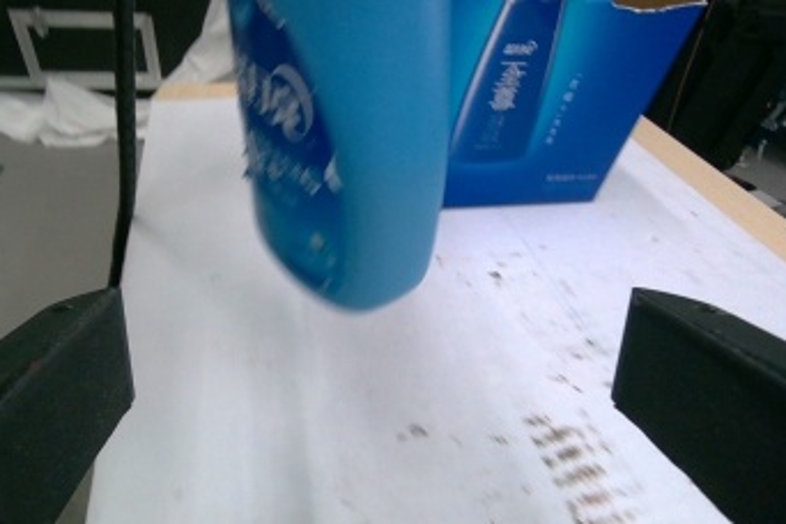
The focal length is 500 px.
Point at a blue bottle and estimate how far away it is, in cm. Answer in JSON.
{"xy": [341, 63], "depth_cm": 10.7}
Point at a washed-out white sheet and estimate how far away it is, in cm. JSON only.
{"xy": [410, 426], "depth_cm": 26.6}
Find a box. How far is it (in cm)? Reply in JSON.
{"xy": [561, 63], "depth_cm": 33.9}
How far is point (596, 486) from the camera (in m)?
0.248
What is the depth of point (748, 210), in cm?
44.4
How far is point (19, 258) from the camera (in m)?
1.269
